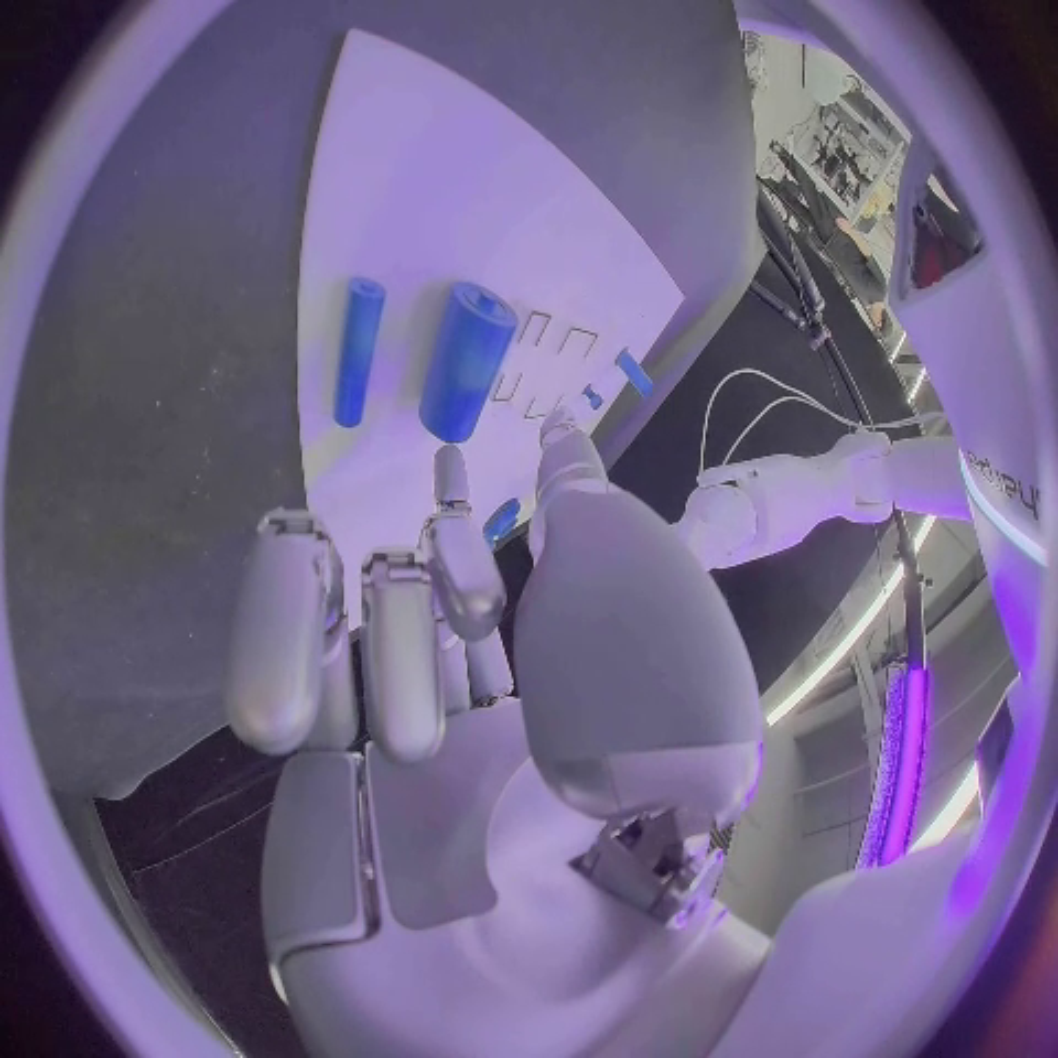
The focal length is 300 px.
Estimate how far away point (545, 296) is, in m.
0.159
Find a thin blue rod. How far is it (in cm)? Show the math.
Pixel: (358, 347)
Edge pixels: (347, 427), (368, 281)
Apparent span = sqrt((368 - 347)^2 + (427 - 281)^2) = 148 px
Actual span: about 4.9 cm
Depth = focal length * actual span / apparent span = 300 * 4.9 / 148 = 9.9 cm
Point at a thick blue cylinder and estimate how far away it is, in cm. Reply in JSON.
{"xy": [466, 360], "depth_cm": 12.0}
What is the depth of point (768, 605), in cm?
78.1
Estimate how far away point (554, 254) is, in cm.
13.8
